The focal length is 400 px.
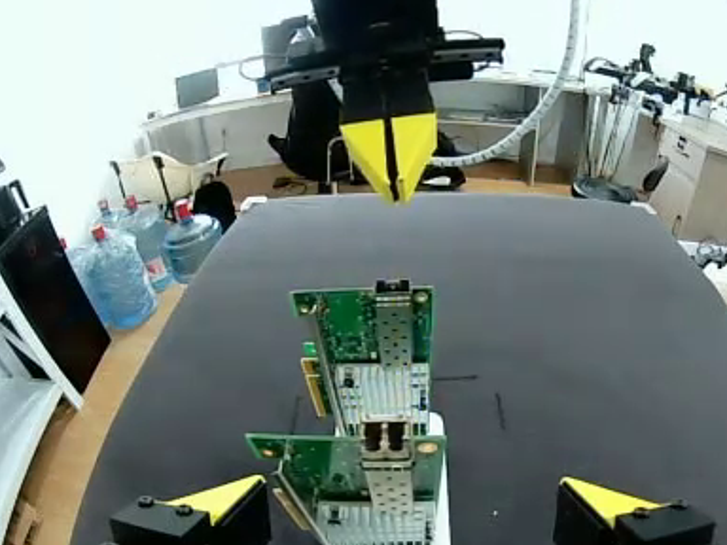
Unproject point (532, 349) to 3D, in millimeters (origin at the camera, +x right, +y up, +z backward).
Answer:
(154, -67, -334)

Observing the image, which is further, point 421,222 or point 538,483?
point 421,222

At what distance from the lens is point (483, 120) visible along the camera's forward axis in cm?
242.5

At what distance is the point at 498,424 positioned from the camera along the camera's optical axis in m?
0.273

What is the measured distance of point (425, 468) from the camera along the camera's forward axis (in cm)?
12.3

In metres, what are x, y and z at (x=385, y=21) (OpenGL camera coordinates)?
(0.008, 0.147, -0.199)

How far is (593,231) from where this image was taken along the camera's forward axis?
1.638 feet

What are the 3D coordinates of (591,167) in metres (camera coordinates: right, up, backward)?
(1.456, 0.750, -2.254)

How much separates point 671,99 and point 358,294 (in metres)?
2.170

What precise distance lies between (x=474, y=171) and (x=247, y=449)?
283.5cm

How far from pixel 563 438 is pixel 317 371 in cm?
19.4

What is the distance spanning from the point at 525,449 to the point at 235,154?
329.4cm

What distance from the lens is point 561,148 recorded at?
8.488 feet

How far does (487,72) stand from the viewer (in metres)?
2.252

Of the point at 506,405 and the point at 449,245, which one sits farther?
the point at 449,245

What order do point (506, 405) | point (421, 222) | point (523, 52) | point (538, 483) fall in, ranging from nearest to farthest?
1. point (538, 483)
2. point (506, 405)
3. point (421, 222)
4. point (523, 52)

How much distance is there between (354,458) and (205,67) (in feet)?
10.968

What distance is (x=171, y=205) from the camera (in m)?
1.866

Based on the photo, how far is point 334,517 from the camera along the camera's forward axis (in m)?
0.143

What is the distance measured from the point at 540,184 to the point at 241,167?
7.692 ft

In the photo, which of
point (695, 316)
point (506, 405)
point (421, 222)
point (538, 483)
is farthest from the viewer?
point (421, 222)

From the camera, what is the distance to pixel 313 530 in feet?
0.478

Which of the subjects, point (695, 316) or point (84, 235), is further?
point (84, 235)
